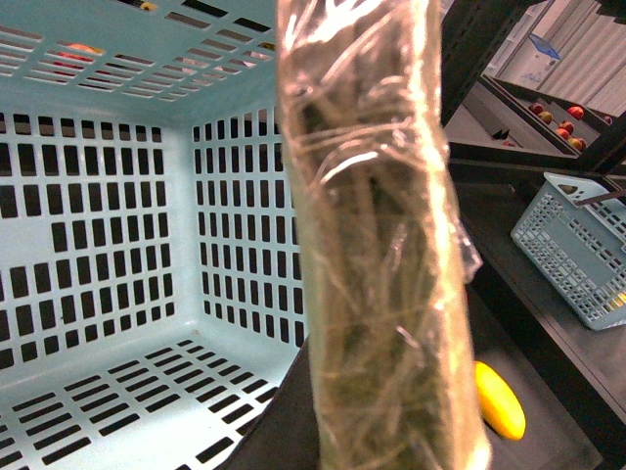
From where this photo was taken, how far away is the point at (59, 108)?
246 mm
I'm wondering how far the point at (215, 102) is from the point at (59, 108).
98 mm
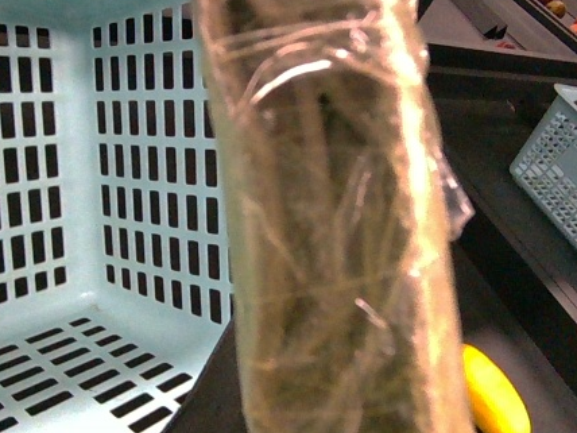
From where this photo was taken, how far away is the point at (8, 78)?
292 mm
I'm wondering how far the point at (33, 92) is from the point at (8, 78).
15 mm
